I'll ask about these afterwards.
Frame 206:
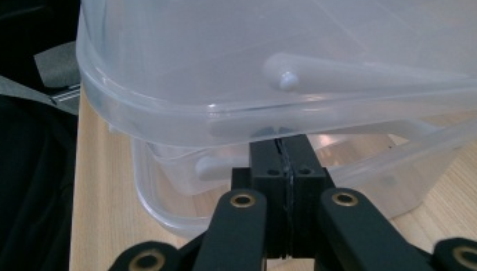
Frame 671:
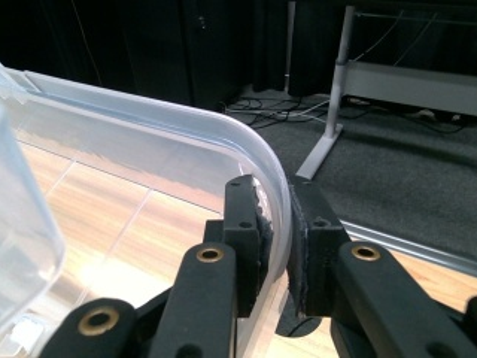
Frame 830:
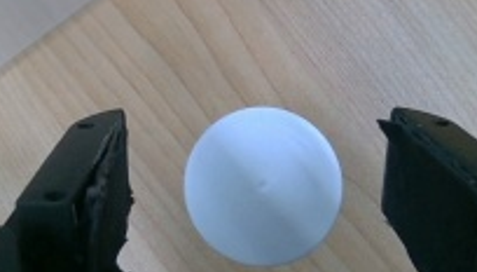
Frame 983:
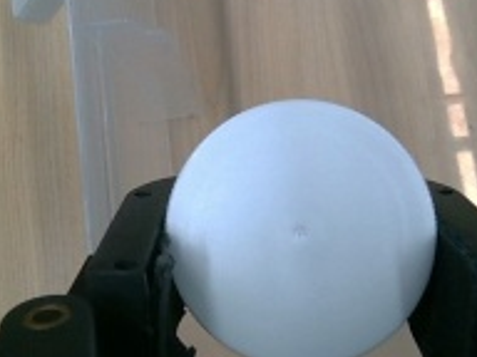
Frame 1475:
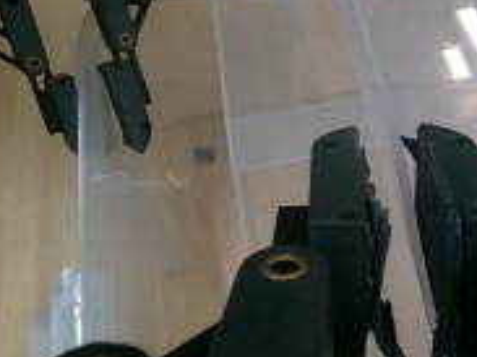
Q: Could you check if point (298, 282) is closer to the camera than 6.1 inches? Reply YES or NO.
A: YES
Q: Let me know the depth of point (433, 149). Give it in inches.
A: 4 inches
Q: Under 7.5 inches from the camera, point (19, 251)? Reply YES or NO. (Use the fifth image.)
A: NO
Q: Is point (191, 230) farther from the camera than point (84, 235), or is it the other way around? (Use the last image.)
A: point (191, 230)
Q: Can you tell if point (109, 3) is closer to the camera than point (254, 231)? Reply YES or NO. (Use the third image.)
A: NO
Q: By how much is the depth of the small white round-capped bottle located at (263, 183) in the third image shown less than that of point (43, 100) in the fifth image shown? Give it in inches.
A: 4 inches
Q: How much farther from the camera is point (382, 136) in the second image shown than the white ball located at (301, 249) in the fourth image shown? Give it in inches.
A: 61 inches
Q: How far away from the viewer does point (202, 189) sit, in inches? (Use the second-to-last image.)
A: 3 inches
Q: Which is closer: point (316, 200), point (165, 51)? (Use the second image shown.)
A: point (316, 200)
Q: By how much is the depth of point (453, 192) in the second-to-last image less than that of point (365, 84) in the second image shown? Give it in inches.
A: 53 inches
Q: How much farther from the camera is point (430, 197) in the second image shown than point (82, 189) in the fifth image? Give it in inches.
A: 42 inches
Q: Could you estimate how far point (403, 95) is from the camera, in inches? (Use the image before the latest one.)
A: 9 inches
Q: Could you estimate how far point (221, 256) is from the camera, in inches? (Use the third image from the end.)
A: 7 inches
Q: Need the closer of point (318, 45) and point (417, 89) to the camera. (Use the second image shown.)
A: point (417, 89)
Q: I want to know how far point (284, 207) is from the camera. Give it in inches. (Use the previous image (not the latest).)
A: 3 inches
